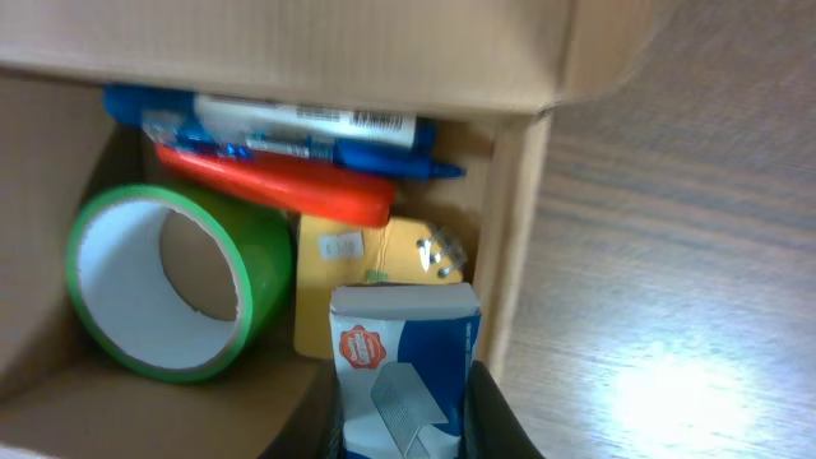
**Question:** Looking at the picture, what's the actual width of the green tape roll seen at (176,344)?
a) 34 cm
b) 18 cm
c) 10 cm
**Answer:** c) 10 cm

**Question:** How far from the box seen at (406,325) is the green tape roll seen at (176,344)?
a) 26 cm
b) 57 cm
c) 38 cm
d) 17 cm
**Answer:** d) 17 cm

